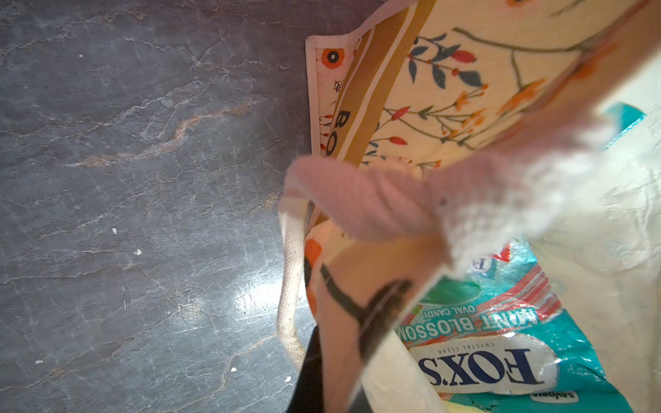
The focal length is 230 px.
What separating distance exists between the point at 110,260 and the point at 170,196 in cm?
8.5

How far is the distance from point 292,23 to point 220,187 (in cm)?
18.7

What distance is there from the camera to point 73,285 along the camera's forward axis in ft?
0.76

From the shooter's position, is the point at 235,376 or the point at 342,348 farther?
the point at 235,376

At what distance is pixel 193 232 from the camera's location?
25.9 cm

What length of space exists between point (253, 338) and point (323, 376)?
0.922 ft

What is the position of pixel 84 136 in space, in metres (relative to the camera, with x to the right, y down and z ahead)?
(-0.226, -0.060, 0.215)

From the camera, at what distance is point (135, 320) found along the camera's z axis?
25.6 cm

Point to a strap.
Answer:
(289, 286)

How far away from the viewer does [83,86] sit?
0.686 feet

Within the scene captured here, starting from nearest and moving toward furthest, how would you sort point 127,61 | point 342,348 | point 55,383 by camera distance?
point 342,348 → point 127,61 → point 55,383

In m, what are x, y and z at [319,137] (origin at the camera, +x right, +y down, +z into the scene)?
(-0.010, -0.076, 0.282)

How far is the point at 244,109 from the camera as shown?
25.4 centimetres

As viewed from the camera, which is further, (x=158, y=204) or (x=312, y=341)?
(x=158, y=204)

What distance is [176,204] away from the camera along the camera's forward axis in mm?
249

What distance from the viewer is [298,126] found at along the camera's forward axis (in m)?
0.28

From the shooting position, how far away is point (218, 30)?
0.23m

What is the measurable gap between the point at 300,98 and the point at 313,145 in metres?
0.05
